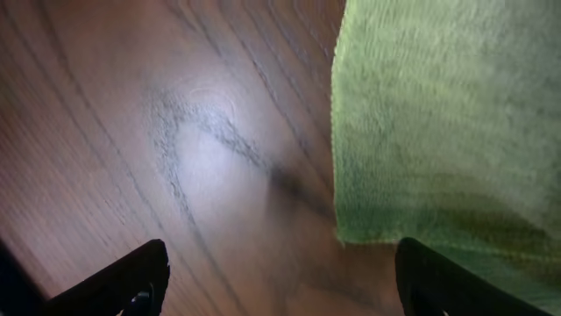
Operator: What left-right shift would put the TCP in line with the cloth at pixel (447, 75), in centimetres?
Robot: right: 6.2 cm
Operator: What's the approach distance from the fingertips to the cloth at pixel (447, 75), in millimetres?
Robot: 35 mm
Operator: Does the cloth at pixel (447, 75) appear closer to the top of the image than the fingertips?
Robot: yes
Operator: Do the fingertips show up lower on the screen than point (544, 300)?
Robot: no
